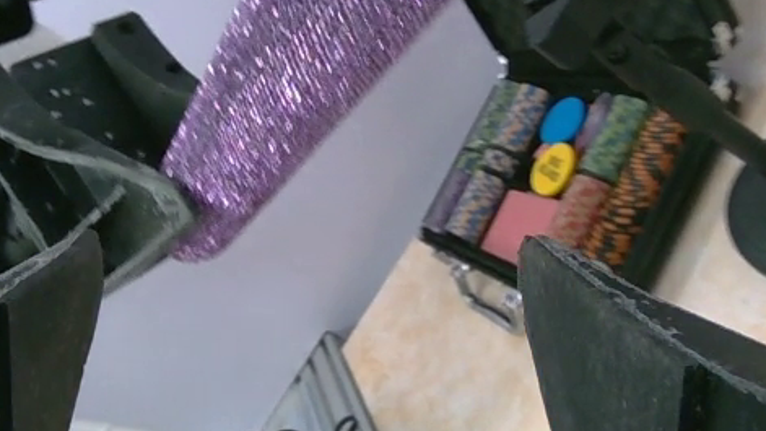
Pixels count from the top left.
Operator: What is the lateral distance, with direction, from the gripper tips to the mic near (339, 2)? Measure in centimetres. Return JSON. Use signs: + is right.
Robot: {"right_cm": 0.6}
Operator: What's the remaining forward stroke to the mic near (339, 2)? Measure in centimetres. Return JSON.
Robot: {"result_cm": 4.9}
